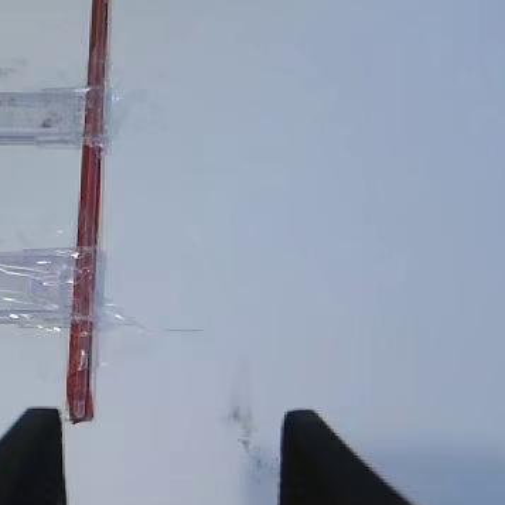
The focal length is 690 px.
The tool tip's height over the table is 0.17 m.
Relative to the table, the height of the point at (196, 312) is 0.00 m.
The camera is 0.29 m above the table.
